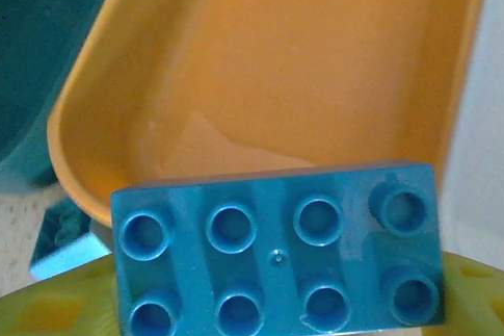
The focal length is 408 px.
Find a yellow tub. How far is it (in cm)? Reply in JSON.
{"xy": [101, 122], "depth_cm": 19.3}
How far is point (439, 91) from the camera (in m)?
0.179
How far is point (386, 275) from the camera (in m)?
0.074
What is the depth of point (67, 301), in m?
0.069
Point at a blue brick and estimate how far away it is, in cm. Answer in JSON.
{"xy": [277, 257], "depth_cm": 7.1}
